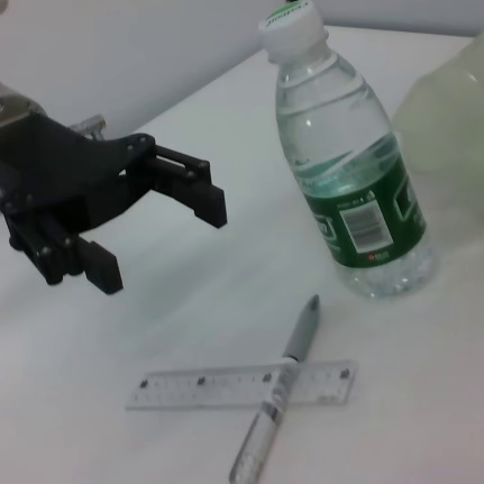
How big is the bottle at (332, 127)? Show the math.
Actual span ≈ 17.7 cm
Endpoints: (284, 6), (399, 293)
Span in the image = √((399 - 284)² + (293 - 6)²) = 309 px
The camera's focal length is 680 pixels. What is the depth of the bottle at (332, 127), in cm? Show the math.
Distance = focal length · actual span / span in the image = 680 · 17.7 / 309 = 39.0 cm
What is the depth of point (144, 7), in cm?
84.5
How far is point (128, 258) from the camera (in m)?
0.593
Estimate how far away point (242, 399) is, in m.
0.393
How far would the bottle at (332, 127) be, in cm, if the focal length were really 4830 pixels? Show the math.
Distance = focal length · actual span / span in the image = 4830 · 17.7 / 309 = 276.7 cm
